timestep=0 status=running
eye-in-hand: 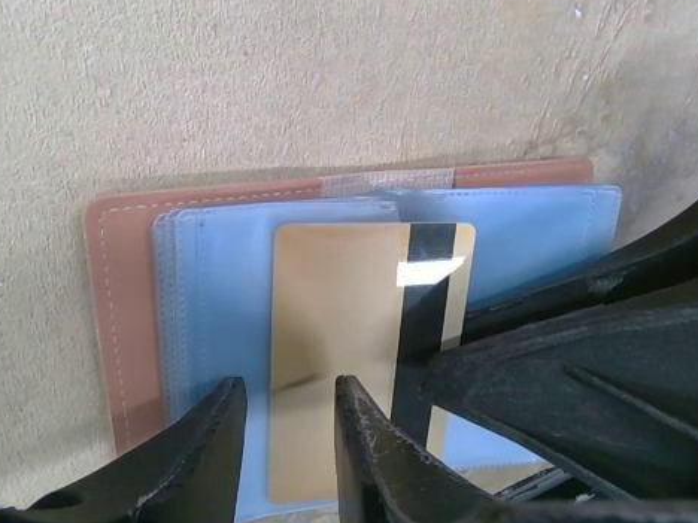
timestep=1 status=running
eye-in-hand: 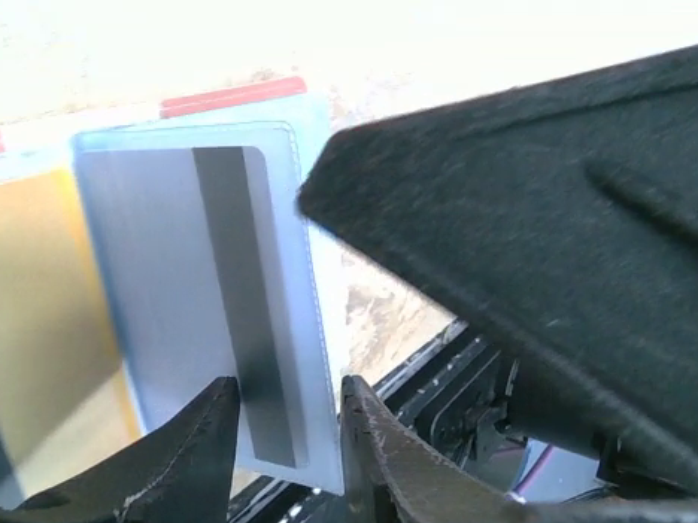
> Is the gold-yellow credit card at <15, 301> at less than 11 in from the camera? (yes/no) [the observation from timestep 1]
yes
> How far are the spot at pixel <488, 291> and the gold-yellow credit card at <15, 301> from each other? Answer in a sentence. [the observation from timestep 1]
The segment joining the spot at pixel <488, 291> and the gold-yellow credit card at <15, 301> has a length of 4.4 in.
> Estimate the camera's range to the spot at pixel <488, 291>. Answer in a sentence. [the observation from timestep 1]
The spot at pixel <488, 291> is at a depth of 2.8 in.
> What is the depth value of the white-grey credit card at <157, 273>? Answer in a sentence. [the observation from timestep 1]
The white-grey credit card at <157, 273> sits 5.4 in from the camera.
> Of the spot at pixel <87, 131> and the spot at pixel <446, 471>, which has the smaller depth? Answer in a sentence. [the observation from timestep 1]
Of the spot at pixel <87, 131> and the spot at pixel <446, 471>, nearest the camera position is the spot at pixel <446, 471>.
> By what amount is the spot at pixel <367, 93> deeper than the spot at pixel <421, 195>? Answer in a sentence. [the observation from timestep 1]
The spot at pixel <367, 93> sits deeper in the scene than the spot at pixel <421, 195>, by 6.3 in.
